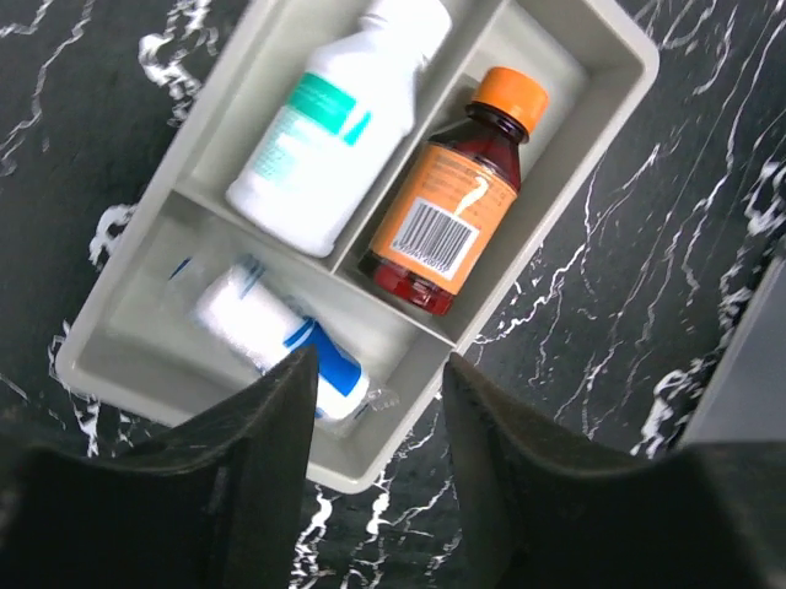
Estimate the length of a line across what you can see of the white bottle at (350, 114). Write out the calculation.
Physical span ≈ 4.0 cm
Edge pixels: (299, 83), (397, 143)
Span in pixels = sqrt((397 - 299)^2 + (143 - 83)^2) = 115 px
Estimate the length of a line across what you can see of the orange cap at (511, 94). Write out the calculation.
Physical span ≈ 2.8 cm
Edge pixels: (483, 78), (543, 113)
Span in pixels = sqrt((543 - 483)^2 + (113 - 78)^2) = 69 px
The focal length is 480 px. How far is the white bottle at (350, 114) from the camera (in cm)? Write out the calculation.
Distance from the camera = focal length * physical span / span in pixels = 480 * 4.0 / 115 = 16.7 cm
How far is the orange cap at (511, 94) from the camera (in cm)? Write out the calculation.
Distance from the camera = focal length * physical span / span in pixels = 480 * 2.8 / 69 = 19.5 cm
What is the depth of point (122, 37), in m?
0.177
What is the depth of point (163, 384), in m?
0.204
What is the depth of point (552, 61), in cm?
21.9
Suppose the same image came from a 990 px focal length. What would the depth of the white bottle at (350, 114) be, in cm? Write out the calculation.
Distance from the camera = focal length * physical span / span in pixels = 990 * 4.0 / 115 = 34.4 cm
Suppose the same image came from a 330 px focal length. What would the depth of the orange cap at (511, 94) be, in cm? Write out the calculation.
Distance from the camera = focal length * physical span / span in pixels = 330 * 2.8 / 69 = 13.4 cm
